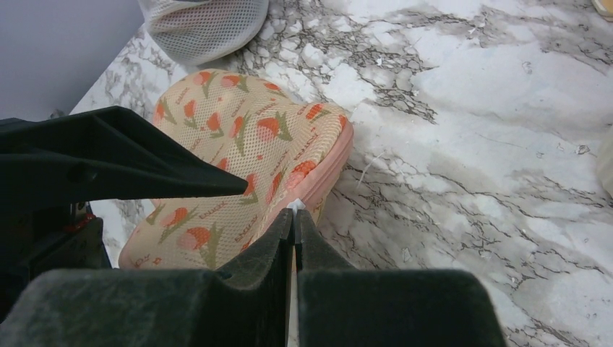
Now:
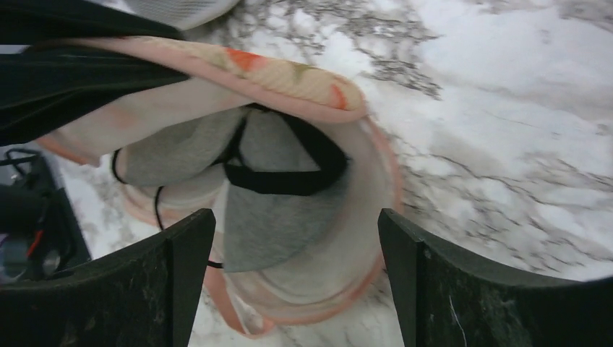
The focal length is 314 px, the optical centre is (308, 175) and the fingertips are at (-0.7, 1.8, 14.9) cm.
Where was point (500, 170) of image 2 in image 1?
[492, 186]
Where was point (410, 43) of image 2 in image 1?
[409, 73]
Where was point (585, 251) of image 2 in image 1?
[571, 260]
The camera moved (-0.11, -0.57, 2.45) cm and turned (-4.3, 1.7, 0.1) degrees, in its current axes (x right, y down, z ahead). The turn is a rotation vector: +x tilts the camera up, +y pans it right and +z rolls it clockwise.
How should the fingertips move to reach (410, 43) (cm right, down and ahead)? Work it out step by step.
Same point in image 1: (409, 73)
Lens distortion: small
Without the rotation = (409, 73) rotated by (4.3, -1.7, -0.1) degrees = (401, 47)
Shift in x = 401 - 410 = -9 px, too small to triangulate
Depth by eye ~ 26.8 cm
Right of the camera = (x - centre x) * depth / focal length = (410 - 308) * 26.8 / 314 = 8.7 cm
Down from the camera = (y - centre y) * depth / focal length = (43 - 175) * 26.8 / 314 = -11.3 cm
From the fingertips = (right, down, depth) - fingertips = (8.7, -11.3, 26.8) - (-0.7, 1.8, 14.9) = (9.4, -13.1, 11.9) cm
If I closed now, would that point be between the fingertips? no
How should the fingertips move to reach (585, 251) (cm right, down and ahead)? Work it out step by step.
Same point in image 1: (571, 260)
Lens distortion: small
Without the rotation = (571, 260) rotated by (4.3, -1.7, -0.1) degrees = (551, 233)
Shift in x = 551 - 585 = -34 px
Pixels from centre = 551 - 308 = 243 px
Depth = (focal length * move right - pixels from centre * move ahead) / shift = (314 * (-0.11) - 243 * 2.45) / (-34) = (-34.54 - 595.35) / (-34) = -629.89 / (-34) = 18.5 cm
Right of the camera ~ 16.6 cm
Down from the camera ~ 4.5 cm
From the fingertips = (right, down, depth) - fingertips = (16.6, 4.5, 18.5) - (-0.7, 1.8, 14.9) = (17.3, 2.7, 3.6) cm
If I closed now, would that point be between the fingertips? no
